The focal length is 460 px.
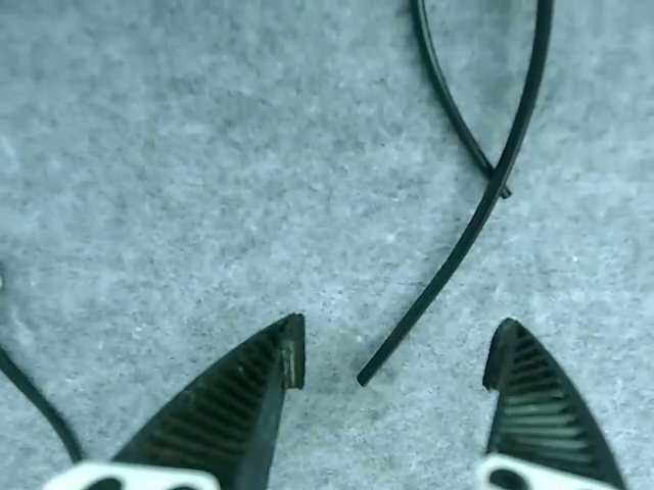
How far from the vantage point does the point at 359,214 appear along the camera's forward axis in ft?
0.458

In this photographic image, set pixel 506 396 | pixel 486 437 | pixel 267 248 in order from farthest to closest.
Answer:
pixel 486 437 → pixel 267 248 → pixel 506 396

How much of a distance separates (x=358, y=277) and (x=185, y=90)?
7.5cm

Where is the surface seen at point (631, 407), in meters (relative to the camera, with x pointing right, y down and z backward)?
(0.107, 0.060, -0.170)

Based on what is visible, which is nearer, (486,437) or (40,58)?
(40,58)

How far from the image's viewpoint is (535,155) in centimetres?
13.2

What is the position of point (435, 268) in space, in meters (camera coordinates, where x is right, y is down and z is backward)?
(0.031, 0.008, -0.147)

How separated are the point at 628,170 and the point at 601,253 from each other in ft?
0.087

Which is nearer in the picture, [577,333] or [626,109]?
[626,109]

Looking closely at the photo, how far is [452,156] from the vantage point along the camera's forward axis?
0.133 meters

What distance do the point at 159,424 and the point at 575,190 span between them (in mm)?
125

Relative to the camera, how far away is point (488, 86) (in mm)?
125

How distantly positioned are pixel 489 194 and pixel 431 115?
1.08 inches

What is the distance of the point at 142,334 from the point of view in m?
0.157

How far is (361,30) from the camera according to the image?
120mm

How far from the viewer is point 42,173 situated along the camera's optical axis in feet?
0.443

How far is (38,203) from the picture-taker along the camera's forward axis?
139 mm

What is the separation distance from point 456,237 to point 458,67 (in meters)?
0.049

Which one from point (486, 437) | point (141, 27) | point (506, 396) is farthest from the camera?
point (486, 437)

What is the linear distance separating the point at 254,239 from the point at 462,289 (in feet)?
0.225

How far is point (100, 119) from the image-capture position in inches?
5.09

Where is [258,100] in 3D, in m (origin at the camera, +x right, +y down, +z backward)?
(-0.022, -0.040, -0.127)
